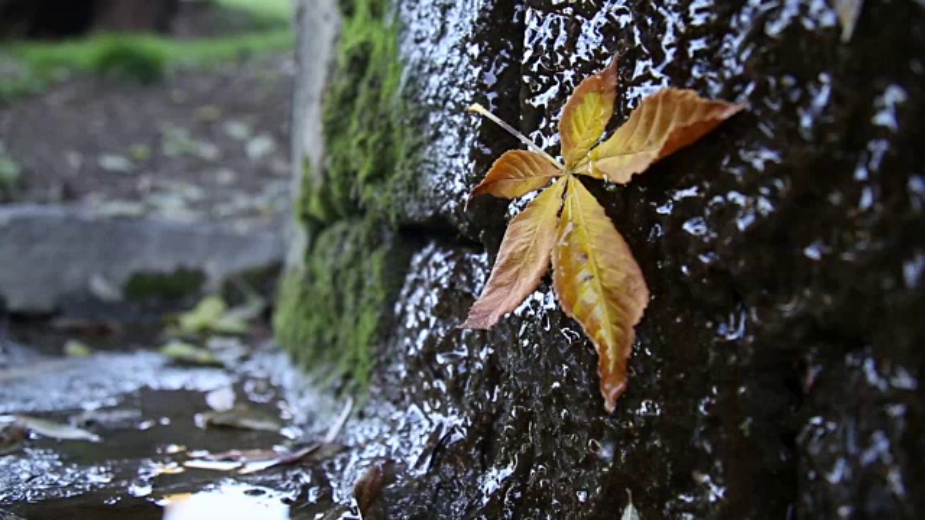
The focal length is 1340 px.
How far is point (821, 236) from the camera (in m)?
0.549
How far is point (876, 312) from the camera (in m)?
0.534
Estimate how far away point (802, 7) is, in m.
0.550
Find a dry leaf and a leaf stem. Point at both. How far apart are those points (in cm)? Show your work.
Dry leaf: pixel (583, 220), depth: about 61.8 cm
Leaf stem: pixel (515, 133), depth: about 65.5 cm
Offset across the image: about 5.3 cm
Depth offset = 65.5 - 61.8 = 3.7 cm
Distance = sqrt(offset across the image^2 + depth offset^2) = sqrt(5.3^2 + 3.7^2) = 6.5 cm
